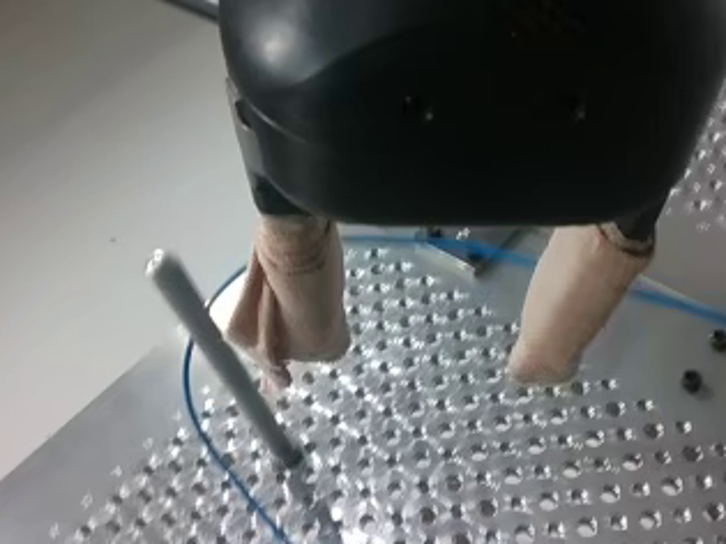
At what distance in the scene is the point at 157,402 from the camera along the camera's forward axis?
39.3 centimetres

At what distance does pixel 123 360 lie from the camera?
418 millimetres

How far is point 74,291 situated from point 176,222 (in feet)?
0.256

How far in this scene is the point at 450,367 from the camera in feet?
1.228

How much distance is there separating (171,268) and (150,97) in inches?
15.29

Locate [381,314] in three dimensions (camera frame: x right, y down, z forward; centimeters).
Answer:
(1.1, 2.5, 40.5)

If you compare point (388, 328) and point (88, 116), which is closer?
point (388, 328)

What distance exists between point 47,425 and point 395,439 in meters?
0.196

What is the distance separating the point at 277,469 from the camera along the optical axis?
35.4 cm

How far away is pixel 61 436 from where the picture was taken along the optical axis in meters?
0.390

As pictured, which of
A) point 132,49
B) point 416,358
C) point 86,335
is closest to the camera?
point 416,358

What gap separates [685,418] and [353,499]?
0.544 ft

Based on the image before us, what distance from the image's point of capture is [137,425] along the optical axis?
38.6 cm

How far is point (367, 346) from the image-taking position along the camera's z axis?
39.3 centimetres

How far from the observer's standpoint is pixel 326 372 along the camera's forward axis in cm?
38.7

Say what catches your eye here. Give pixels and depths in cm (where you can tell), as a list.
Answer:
- slim metal post (220, 360): 28.0 cm
- cable (190, 376)

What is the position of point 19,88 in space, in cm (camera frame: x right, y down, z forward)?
(-29.6, -15.8, 63.0)

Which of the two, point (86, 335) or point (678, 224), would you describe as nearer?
point (678, 224)
